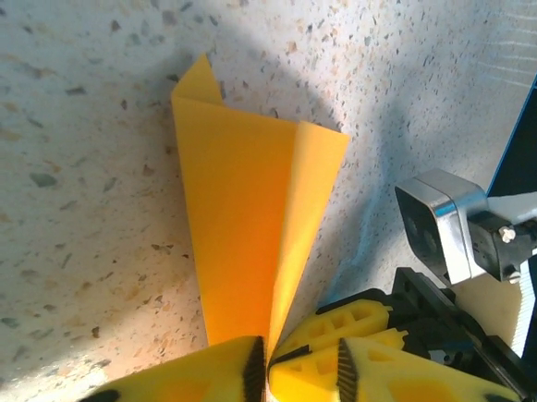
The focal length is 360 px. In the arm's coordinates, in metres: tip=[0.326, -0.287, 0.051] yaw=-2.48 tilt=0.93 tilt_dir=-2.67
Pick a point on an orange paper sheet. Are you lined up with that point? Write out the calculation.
Orange paper sheet: at (260, 175)
Where the gripper would land if lowered straight down: (221, 298)
Gap right in the image ≈ 0.015 m
Gap up in the image ≈ 0.038 m
Image right, in the arm's axes = (cos(yaw), sin(yaw)) = (cos(-2.48), sin(-2.48)) = (-0.789, -0.614)
Image up, in the arm's axes = (-sin(yaw), cos(yaw)) = (0.614, -0.789)
Move = gap right × image right + gap up × image up = 0.015 × (-0.789, -0.614) + 0.038 × (0.614, -0.789) = (0.011, -0.039) m
Target = tip + move = (0.326, -0.287) + (0.011, -0.039) = (0.337, -0.326) m
Distance to move = √(0.011² + (-0.039)²) = 0.041 m
Lined up (within 0.02 m)? 0.041 ≥ 0.02, so no
